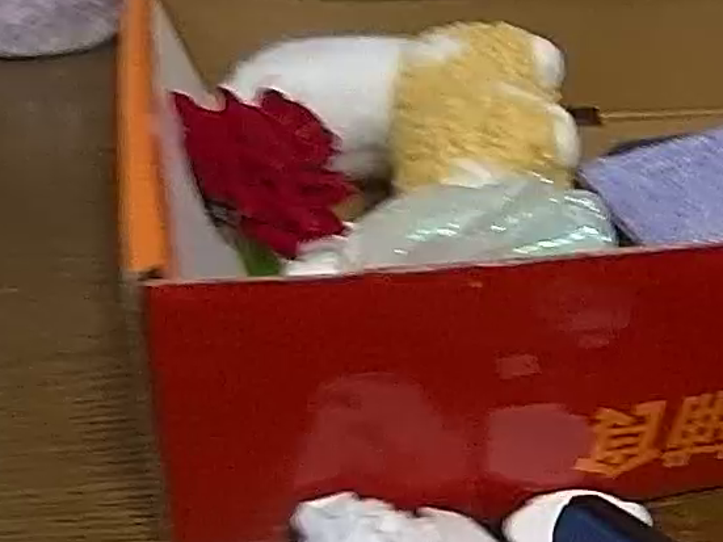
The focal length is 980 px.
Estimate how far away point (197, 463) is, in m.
0.187
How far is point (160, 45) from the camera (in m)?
0.311
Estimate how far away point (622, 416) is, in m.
0.190
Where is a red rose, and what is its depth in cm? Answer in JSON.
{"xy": [263, 163], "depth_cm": 26.2}
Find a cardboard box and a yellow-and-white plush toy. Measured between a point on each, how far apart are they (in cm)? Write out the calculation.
Cardboard box: pixel (634, 370), depth: about 18.3 cm
Yellow-and-white plush toy: pixel (474, 109), depth: about 28.3 cm
Gap across the image: about 6.7 cm
Depth gap = 28.3 - 18.3 = 10.0 cm
Straight-line distance = sqrt(gap across the image^2 + depth gap^2) = sqrt(6.7^2 + 10.0^2) = 12.0 cm
